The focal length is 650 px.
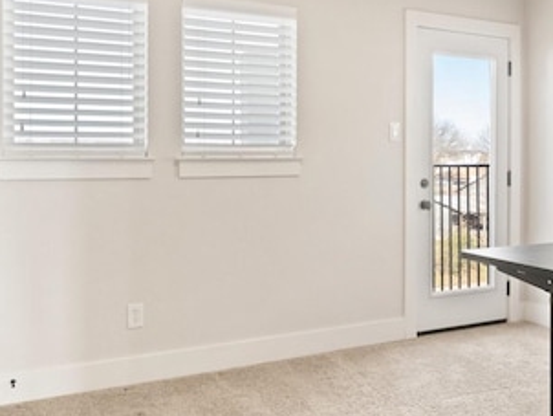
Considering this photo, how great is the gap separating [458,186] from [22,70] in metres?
2.90

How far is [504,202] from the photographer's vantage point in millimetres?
4708

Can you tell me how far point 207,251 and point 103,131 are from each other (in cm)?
88

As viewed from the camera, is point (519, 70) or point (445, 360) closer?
point (445, 360)

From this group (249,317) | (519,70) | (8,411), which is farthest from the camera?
(519,70)

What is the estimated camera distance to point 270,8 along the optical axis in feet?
12.4

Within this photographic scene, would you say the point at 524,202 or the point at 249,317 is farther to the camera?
the point at 524,202

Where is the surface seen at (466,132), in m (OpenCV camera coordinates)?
(1.35, -0.54, 4.53)

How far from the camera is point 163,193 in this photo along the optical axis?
3575mm

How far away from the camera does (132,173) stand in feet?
11.4

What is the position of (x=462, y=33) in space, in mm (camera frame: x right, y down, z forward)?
(1312, -1227, 4447)

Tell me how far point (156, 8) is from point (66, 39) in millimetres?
511

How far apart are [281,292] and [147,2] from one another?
5.98ft

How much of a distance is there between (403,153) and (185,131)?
1.51 meters

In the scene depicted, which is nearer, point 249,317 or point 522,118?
point 249,317

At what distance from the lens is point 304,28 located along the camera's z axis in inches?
154

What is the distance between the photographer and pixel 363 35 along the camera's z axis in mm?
4088

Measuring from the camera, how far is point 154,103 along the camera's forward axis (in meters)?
3.52

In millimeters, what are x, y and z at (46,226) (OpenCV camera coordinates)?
(-1146, 85, 3324)

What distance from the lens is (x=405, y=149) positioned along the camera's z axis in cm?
428

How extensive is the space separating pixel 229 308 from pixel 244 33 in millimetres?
1590

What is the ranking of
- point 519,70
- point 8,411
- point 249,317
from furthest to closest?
point 519,70 → point 249,317 → point 8,411

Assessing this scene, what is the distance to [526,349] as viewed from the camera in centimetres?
411
